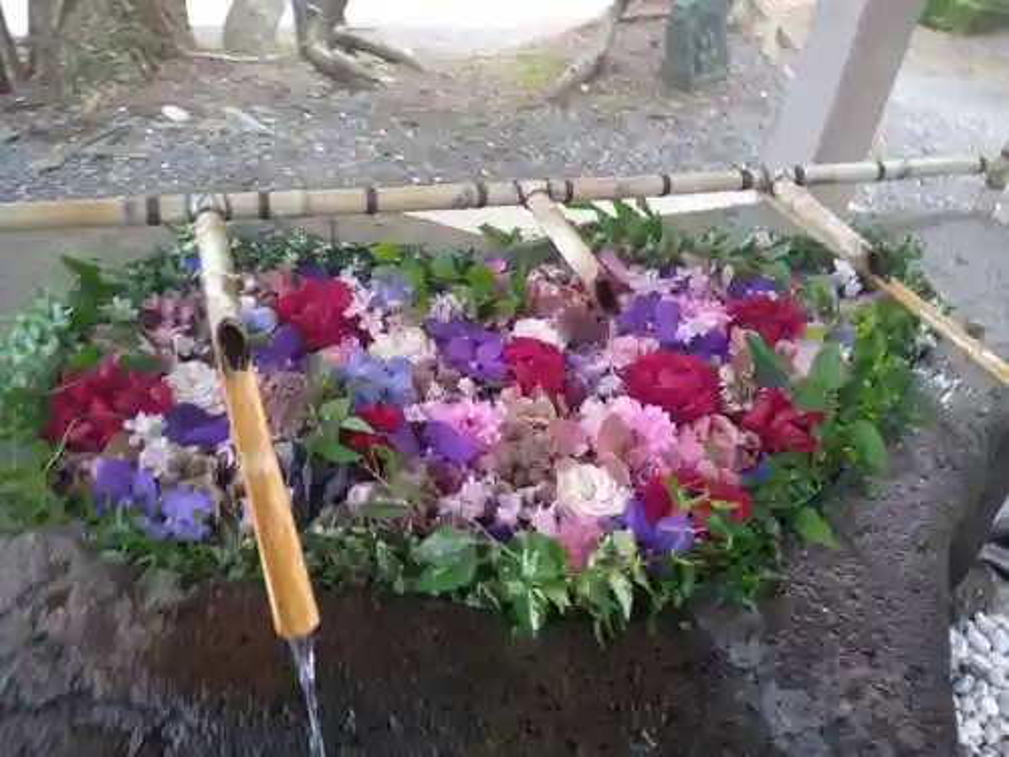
Comparing the real dimensions of the white flower at column 590, row 491 and the red rose at column 101, row 404, the bigger is the red rose.
Between the bamboo pipe at column 253, row 439 and the red rose at column 101, row 404, the object deeper in the scene is the red rose.
Looking through the camera, the white flower at column 590, row 491 is about 1.4 metres away.
